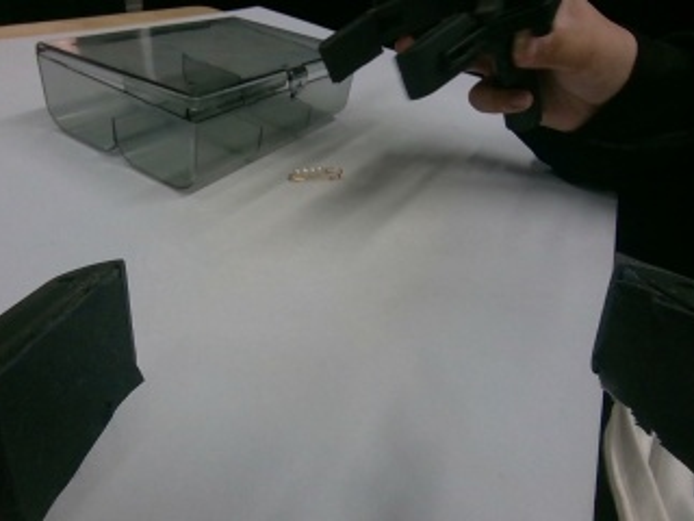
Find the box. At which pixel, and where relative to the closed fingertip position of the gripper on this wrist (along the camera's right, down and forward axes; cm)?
(185, 98), offset (-8.4, -8.9, 11.8)

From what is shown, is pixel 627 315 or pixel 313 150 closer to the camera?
pixel 627 315

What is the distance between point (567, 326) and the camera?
240 mm

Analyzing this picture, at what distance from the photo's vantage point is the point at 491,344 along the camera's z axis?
0.218 m

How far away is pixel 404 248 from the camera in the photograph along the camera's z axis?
0.861 feet

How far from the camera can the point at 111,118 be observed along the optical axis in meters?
0.258

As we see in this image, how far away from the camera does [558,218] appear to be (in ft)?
1.092

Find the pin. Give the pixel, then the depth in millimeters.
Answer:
(315, 172), 310 millimeters

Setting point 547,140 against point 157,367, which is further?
point 547,140

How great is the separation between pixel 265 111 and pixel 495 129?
0.826 feet

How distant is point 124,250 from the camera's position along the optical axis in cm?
21.3

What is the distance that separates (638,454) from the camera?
18.0 centimetres

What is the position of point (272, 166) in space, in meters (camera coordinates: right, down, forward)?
(-0.049, -0.062, 0.305)

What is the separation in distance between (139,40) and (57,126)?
0.079 m

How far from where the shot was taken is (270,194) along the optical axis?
278 mm

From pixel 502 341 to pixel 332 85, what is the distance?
0.228 metres

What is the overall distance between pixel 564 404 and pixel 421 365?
0.200ft

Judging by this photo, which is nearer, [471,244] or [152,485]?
[152,485]

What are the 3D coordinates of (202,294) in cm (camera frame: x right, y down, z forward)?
(-6.3, 1.5, 20.2)
